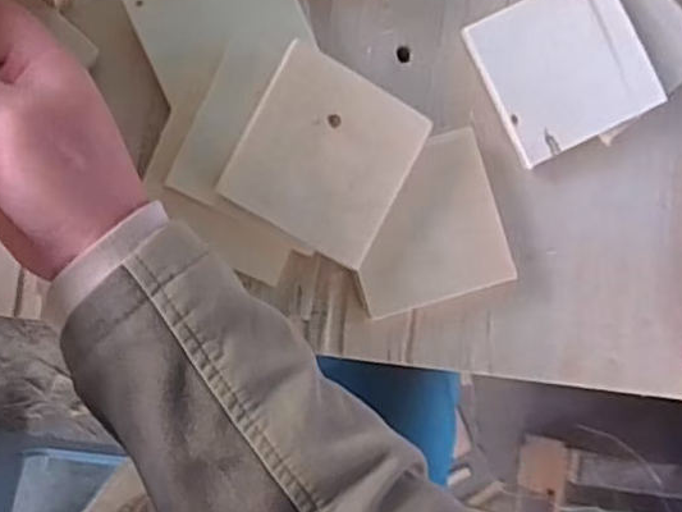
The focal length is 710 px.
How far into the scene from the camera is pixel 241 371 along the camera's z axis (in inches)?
12.00

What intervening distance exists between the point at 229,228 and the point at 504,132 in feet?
0.588

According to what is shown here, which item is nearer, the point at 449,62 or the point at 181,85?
the point at 181,85

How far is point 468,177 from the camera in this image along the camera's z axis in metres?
0.448

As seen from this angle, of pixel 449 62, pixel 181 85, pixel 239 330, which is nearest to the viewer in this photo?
pixel 239 330

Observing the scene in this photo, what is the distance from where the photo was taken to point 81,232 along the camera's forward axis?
0.960ft

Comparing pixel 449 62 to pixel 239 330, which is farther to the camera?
pixel 449 62

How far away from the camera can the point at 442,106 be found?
462 millimetres

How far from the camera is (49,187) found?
281 mm

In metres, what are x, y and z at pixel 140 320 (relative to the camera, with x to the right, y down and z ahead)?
(-0.087, 0.028, 0.294)

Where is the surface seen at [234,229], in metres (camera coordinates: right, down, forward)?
(-0.064, -0.015, 0.406)

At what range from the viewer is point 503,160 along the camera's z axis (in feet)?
1.522

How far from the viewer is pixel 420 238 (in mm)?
438

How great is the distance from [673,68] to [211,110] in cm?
28.8

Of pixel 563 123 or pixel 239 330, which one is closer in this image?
pixel 239 330

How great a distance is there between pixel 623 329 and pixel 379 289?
0.536 feet

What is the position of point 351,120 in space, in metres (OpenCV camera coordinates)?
(0.001, -0.073, 0.401)

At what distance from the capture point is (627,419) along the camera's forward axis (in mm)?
1208

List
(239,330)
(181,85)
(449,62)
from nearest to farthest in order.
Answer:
(239,330)
(181,85)
(449,62)

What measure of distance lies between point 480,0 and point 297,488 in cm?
32.4

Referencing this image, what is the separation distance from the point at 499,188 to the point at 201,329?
23.2cm

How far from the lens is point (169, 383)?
0.296 metres

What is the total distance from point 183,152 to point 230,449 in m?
0.169
